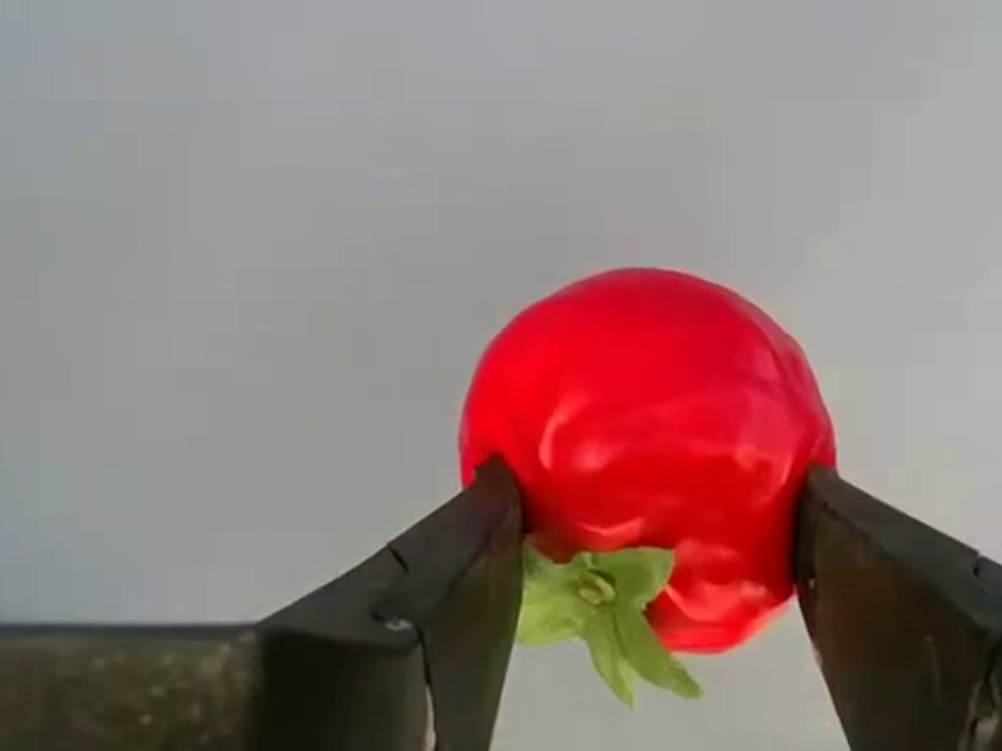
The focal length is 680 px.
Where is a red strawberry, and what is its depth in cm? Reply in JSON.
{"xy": [650, 453], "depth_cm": 9.0}
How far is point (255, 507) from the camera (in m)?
0.200
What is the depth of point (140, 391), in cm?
18.3
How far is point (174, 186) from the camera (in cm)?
17.1
